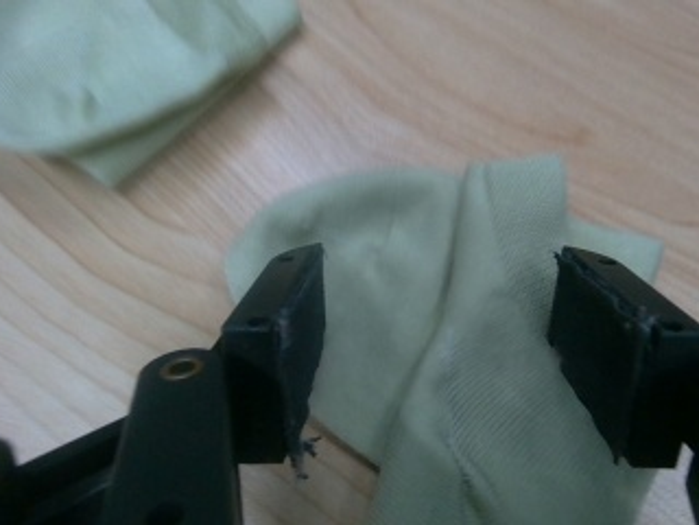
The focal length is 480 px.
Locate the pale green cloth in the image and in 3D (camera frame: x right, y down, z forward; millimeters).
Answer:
(444, 329), at (19, 13, 91)

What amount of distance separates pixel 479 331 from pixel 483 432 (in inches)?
0.72

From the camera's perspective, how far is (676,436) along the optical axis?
0.065 meters

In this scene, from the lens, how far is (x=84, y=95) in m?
0.128

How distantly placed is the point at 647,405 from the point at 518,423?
0.079 feet

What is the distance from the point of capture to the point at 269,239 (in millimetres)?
103

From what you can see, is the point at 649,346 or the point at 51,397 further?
the point at 51,397

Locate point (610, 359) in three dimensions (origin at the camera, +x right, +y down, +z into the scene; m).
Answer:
(0.041, 0.015, 0.071)

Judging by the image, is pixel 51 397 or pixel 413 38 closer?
pixel 51 397

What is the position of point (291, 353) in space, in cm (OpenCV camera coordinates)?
(-0.8, 1.3, 7.1)

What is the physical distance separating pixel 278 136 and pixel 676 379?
110mm

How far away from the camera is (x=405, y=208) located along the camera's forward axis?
0.103m

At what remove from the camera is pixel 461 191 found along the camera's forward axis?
104mm

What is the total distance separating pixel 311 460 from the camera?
10.1 centimetres

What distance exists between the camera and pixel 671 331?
0.063 meters

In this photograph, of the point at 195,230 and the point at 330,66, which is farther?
the point at 330,66

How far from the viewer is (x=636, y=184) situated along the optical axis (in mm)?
129
